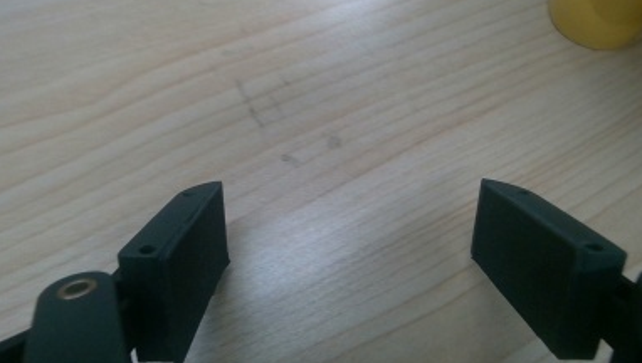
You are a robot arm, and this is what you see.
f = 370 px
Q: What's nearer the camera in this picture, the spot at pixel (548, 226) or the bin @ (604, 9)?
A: spot at pixel (548, 226)
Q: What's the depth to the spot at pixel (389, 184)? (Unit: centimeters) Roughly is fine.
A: 12
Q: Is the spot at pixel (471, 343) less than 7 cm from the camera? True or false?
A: false
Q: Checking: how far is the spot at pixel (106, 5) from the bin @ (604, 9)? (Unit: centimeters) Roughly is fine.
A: 20
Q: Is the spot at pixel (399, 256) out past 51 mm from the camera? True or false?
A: true
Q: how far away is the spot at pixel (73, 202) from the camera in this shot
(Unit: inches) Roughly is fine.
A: 5
